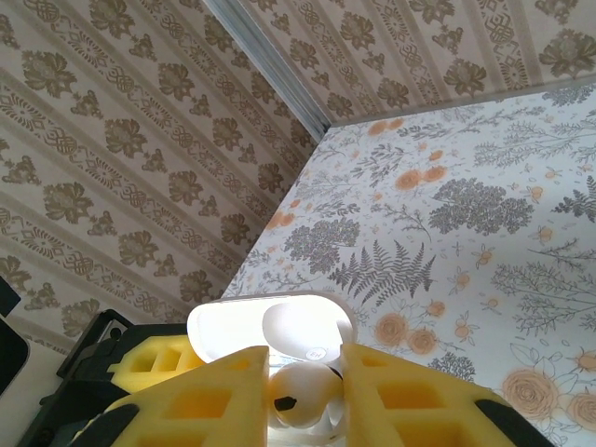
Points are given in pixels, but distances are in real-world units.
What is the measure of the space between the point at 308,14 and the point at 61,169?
1.610 feet

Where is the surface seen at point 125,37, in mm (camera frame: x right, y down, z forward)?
(-296, -313, 607)

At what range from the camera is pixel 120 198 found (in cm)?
62.5

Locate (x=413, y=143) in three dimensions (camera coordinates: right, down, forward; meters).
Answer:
(0.186, -0.131, 0.601)

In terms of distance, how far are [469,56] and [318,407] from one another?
2.003 ft

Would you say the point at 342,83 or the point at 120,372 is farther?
the point at 342,83

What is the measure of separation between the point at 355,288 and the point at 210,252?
35.8 centimetres

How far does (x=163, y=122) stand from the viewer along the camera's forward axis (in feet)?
2.163

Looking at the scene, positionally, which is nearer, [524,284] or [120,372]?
[120,372]

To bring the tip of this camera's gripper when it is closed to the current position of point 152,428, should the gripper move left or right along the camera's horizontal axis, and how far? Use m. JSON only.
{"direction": "left", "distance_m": 0.025}

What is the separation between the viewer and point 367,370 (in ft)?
0.246

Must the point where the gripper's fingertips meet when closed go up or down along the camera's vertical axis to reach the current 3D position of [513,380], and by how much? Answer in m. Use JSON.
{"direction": "down", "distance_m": 0.102}

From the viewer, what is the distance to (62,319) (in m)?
0.583

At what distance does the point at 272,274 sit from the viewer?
24.54 inches

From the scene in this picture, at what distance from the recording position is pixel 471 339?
358mm

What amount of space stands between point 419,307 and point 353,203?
9.21 inches

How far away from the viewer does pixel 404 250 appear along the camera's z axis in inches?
18.78

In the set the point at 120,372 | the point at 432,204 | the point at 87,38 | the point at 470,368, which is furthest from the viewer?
the point at 87,38

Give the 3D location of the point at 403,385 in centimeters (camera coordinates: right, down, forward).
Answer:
(2.0, 3.2, 7.1)

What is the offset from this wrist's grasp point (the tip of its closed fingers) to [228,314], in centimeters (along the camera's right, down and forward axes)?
(-2.4, -0.7, 2.1)

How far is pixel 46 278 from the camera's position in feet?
1.851

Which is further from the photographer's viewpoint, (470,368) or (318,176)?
(318,176)

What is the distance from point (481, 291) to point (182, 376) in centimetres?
37.8

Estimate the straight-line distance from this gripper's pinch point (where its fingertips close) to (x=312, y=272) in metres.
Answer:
0.471

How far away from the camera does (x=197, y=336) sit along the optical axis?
4.76 inches

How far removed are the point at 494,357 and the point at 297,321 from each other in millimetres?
311

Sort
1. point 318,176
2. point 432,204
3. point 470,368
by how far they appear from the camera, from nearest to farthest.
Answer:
point 470,368, point 432,204, point 318,176
